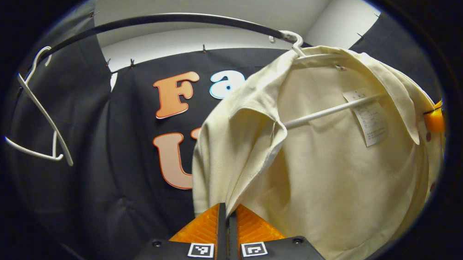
lens-to-point (146, 135) distance - 69 cm.
point (250, 219) depth (from camera) - 10 cm.
point (167, 234) distance from point (297, 88) - 90 cm.
nearer the camera, point (172, 56) or point (167, 234) - Point (167, 234).
